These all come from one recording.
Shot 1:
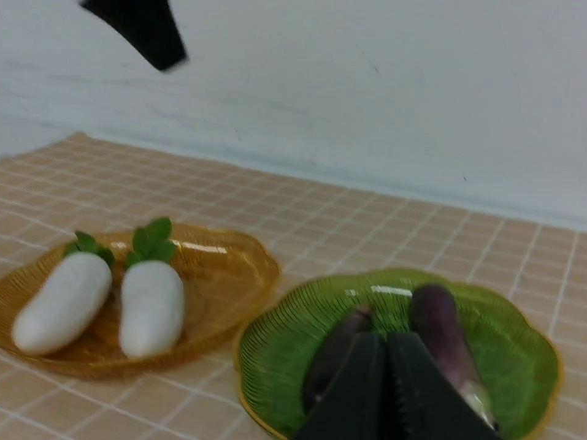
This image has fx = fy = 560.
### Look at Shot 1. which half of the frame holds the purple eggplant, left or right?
Right.

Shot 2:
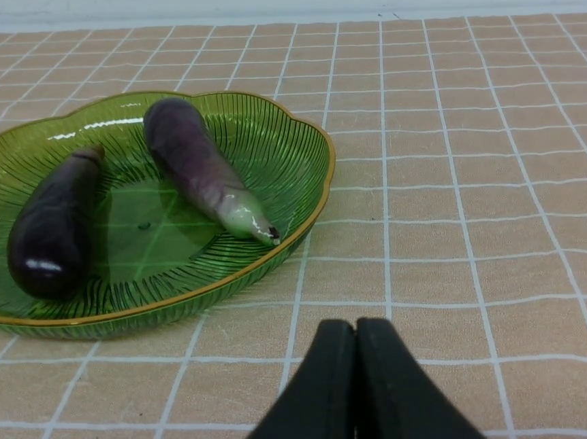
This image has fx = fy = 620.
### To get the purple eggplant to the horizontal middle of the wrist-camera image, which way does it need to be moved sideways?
Right.

